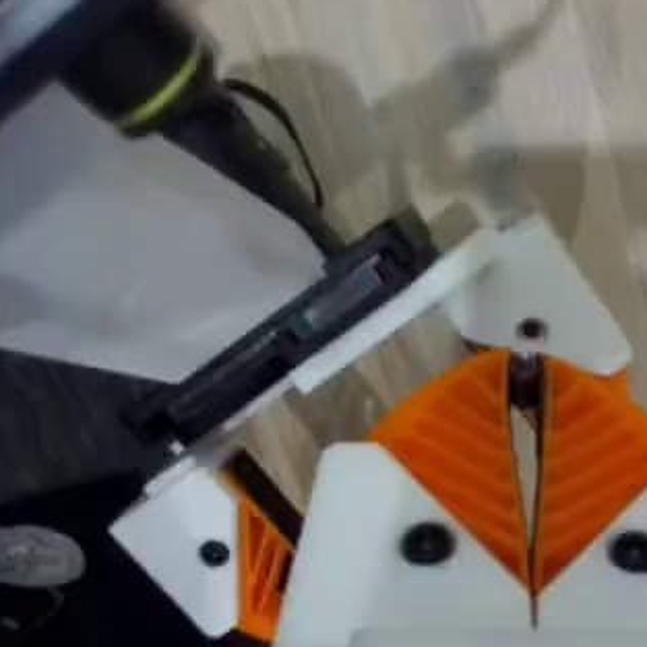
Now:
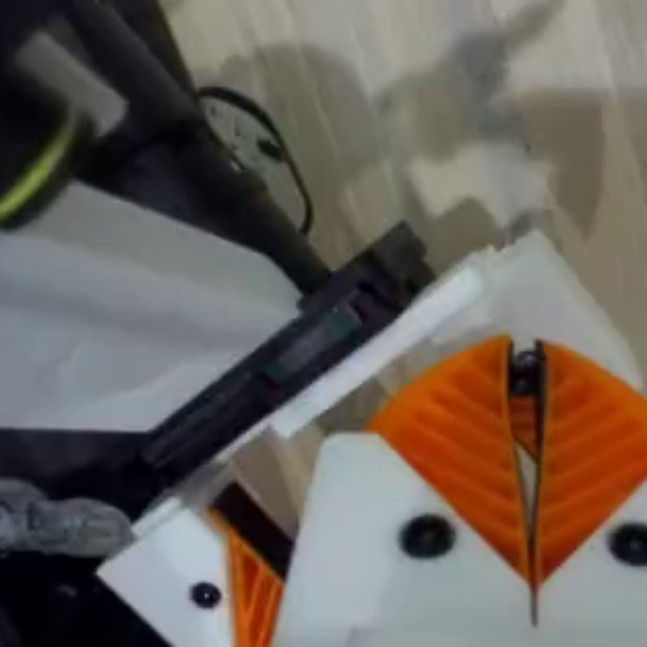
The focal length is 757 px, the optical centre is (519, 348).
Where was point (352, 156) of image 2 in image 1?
[348, 159]
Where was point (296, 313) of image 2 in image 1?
[321, 274]
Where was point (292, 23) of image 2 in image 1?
[296, 34]
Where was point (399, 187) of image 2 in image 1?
[392, 191]
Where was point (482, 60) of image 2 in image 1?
[475, 75]
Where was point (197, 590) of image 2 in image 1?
[206, 548]
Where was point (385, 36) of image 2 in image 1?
[384, 49]
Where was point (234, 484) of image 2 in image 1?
[237, 448]
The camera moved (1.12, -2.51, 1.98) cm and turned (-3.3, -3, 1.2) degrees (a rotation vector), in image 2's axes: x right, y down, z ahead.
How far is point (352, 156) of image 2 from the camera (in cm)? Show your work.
In image 1: (348, 159)
Lens distortion: small
Without the rotation = (348, 159) rotated by (3.3, 3, -1.2) degrees = (382, 117)
Disparity in y = 117 - 156 = -39 px
Pixels from centre = 117 - 348 = -231 px
Depth = (focal length * move down - pixels from centre * move ahead) / disparity = (757 * (-2.51) - (-231) * 1.98) / (-39) = (-1900.07 - (-457.38)) / (-39) = -1442.69 / (-39) = 37.0 cm
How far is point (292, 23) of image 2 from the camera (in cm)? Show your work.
In image 1: (296, 34)
Lens distortion: small
Without the rotation = (296, 34) rotated by (3.3, 3, -1.2) degrees = (326, -9)
Disparity in x = 326 - 292 = 34 px
Pixels from centre = 326 - 519 = -193 px
Depth = (focal length * move right - pixels from centre * move ahead) / disparity = (757 * 1.12 - (-193) * 1.98) / 34 = (847.84 - (-382.14)) / 34 = 1229.98 / 34 = 36.2 cm
